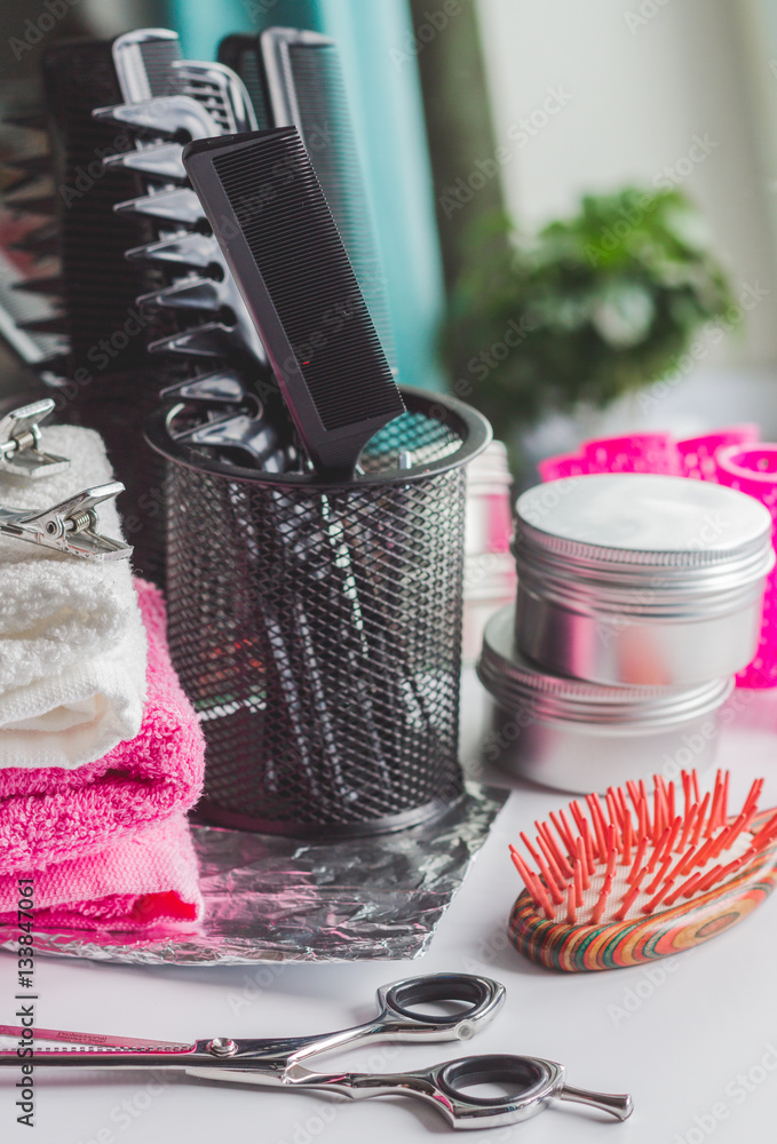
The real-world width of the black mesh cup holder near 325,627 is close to 0.078 meters.
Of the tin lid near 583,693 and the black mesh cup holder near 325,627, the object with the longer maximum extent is the black mesh cup holder.
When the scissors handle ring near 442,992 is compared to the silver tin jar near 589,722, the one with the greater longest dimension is the silver tin jar.
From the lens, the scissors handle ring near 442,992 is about 0.387 meters away.
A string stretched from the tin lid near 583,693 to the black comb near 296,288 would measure 0.139 meters.
